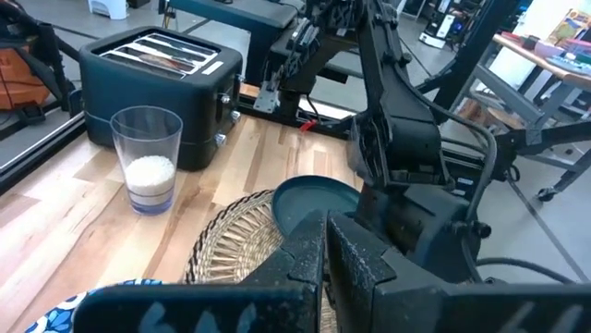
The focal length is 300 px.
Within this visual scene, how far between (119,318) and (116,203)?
1.604 feet

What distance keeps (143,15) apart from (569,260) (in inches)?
208.95

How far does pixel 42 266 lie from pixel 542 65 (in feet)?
10.47

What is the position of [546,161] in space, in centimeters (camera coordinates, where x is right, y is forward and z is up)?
(224.8, 268.0, 6.9)

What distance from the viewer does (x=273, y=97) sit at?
2.732 feet

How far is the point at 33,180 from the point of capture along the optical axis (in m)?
0.45

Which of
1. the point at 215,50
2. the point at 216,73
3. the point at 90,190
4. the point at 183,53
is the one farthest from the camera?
the point at 215,50

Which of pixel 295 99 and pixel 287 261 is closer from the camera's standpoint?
pixel 287 261

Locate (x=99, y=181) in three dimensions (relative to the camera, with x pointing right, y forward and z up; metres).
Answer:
(-0.320, 0.477, -0.020)

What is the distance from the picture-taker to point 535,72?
278.3 centimetres

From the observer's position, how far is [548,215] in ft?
8.91

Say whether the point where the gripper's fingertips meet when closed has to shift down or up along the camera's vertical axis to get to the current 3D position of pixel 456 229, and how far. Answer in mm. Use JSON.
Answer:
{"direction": "down", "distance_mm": 29}

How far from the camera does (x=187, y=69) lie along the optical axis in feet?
1.68

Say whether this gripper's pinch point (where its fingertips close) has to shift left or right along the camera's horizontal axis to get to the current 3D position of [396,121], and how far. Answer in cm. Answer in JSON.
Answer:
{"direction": "right", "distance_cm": 8.8}

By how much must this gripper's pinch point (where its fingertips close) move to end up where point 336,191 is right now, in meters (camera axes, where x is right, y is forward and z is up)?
(0.063, 0.463, -0.025)

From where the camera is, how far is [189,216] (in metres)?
0.47

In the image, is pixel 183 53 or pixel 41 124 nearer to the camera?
pixel 183 53

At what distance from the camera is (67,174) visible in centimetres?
47.3

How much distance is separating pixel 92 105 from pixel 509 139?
3.051 ft

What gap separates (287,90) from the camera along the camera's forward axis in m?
0.71

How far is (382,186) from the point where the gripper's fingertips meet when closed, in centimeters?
18.8

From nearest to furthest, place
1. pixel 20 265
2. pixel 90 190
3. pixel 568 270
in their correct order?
pixel 20 265, pixel 90 190, pixel 568 270

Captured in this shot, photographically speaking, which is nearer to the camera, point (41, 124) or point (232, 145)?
point (232, 145)

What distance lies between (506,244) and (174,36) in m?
2.57

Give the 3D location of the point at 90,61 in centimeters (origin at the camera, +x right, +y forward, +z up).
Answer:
(-31.5, 44.8, 16.2)

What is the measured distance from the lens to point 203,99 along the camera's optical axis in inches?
18.79

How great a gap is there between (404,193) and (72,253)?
1.337 ft
